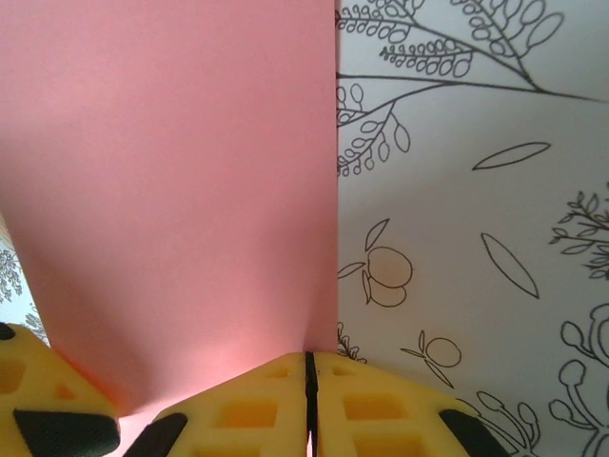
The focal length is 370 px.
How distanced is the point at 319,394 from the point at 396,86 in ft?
0.188

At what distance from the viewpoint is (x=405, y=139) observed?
0.216 feet

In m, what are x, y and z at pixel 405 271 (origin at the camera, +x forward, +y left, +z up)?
(0.074, -0.020, -0.009)

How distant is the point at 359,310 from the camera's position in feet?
0.268

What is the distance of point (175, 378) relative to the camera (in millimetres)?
116

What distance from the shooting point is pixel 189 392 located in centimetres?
11.4

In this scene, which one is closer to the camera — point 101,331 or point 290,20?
point 290,20

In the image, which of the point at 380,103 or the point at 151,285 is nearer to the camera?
the point at 380,103

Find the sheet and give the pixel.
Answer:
(171, 189)

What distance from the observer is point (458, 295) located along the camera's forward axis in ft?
0.229

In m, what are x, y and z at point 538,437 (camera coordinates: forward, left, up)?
(0.070, -0.044, -0.040)

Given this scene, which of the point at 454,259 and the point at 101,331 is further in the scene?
the point at 101,331

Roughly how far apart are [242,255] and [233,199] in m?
0.014

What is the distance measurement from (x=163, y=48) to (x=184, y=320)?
0.069 meters

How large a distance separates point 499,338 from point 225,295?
0.062m

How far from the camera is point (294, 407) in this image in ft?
0.213

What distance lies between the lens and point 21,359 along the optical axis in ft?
0.308

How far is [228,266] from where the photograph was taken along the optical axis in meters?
0.090
